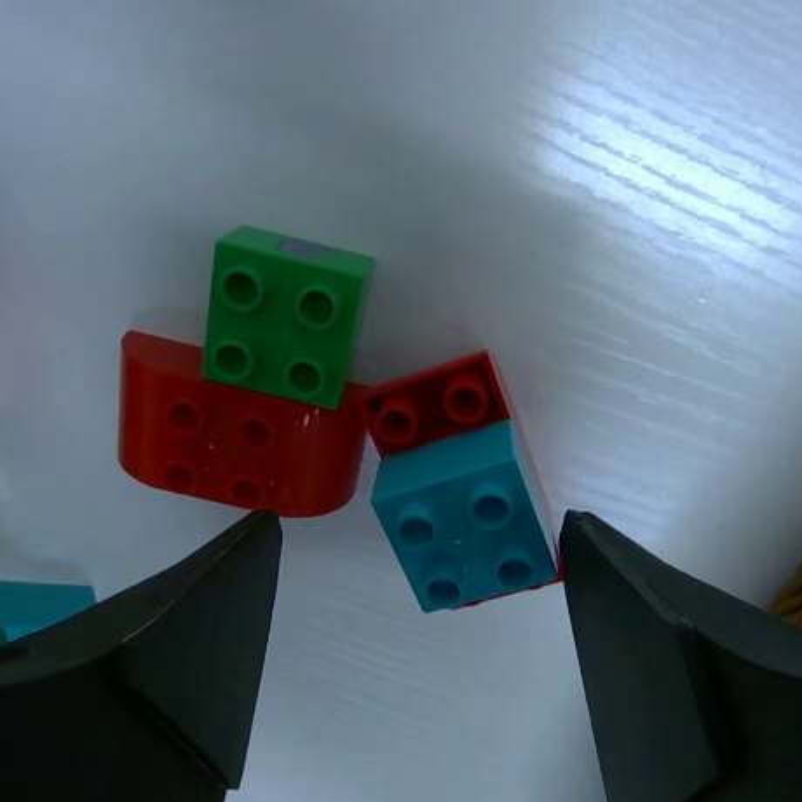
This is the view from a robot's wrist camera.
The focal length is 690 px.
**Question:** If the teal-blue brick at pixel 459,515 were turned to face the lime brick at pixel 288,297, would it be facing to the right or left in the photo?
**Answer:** left

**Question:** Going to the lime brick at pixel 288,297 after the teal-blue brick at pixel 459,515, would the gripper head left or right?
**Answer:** left

